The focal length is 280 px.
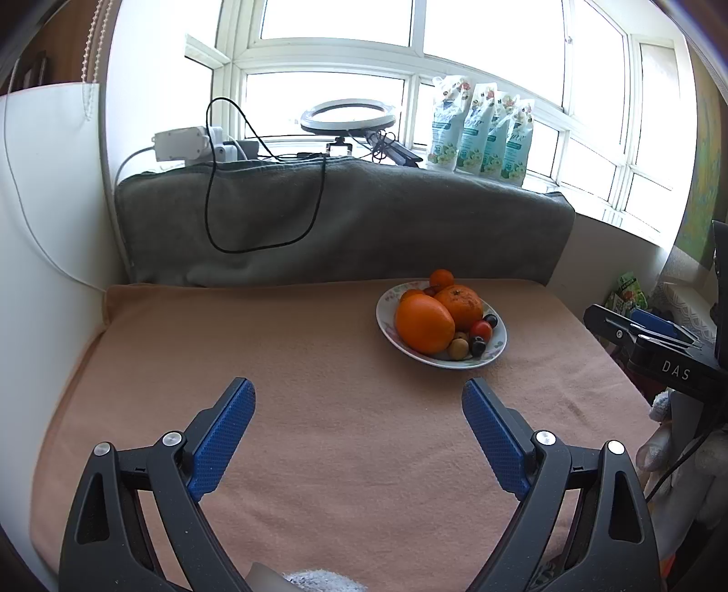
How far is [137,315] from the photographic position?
0.339 meters

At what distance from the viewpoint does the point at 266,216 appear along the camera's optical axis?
0.353 m

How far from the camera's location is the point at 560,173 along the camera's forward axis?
112.5 cm

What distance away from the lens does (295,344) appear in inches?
13.39

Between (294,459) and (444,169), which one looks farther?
(444,169)

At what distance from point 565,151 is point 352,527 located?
1.743 meters

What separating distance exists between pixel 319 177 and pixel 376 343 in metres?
0.231

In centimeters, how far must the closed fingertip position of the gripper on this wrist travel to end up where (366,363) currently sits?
19.8

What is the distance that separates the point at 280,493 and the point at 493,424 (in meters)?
0.193

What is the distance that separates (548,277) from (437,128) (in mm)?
405

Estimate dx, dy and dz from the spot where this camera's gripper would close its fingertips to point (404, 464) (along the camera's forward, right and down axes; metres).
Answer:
(0.088, 0.041, 0.110)

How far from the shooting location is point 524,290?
481mm

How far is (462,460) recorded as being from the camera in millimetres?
220

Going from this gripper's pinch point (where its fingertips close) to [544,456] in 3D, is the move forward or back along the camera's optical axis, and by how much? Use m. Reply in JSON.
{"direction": "back", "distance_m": 0.072}

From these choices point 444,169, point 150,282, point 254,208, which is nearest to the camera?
point 254,208

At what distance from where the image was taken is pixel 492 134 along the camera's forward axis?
0.500m

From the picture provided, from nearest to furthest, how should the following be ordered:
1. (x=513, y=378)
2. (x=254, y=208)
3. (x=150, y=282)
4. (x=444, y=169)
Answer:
(x=513, y=378) → (x=254, y=208) → (x=150, y=282) → (x=444, y=169)

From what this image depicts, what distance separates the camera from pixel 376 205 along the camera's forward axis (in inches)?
14.32

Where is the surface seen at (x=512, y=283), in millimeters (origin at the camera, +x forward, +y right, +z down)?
(491, 301, -37)

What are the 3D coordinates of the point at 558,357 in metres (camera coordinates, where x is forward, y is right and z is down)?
(0.339, 0.303, 0.083)

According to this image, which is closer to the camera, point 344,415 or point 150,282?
point 344,415

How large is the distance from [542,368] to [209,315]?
1.569 ft

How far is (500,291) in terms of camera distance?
0.468m

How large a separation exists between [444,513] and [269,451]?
165 millimetres

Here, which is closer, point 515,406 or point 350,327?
point 515,406

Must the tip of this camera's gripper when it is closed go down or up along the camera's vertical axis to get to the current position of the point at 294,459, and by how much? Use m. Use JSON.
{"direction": "down", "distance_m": 0.104}

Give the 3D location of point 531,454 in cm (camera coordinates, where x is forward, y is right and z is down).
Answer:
(6.2, 5.1, 4.4)
